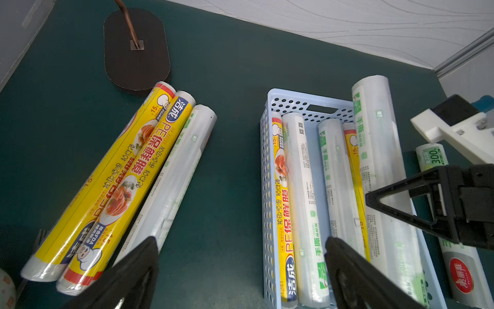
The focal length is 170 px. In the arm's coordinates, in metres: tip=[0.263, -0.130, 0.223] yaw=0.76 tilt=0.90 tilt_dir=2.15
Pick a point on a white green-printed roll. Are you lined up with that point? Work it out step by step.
White green-printed roll: pixel (377, 149)
Spot straight below the gripper: (215, 236)
Error right in the picture ≈ 0.213 m
Error up in the picture ≈ 0.107 m
Picture right, in the arm's axes = (cos(yaw), sin(yaw)) = (cos(0.76), sin(0.76)) = (0.725, 0.689)
Picture up, in the arm's axes = (-sin(yaw), cos(yaw)) = (-0.689, 0.725)
Move = error right × picture right + error up × picture up = 0.213 × (0.725, 0.689) + 0.107 × (-0.689, 0.725) = (0.081, 0.224) m
Goal = tip + move = (0.263, -0.130) + (0.081, 0.224) = (0.344, 0.094) m
Length of the move = √(0.081² + 0.224²) = 0.238 m
Lined up (within 0.02 m)? 0.238 ≥ 0.02, so no
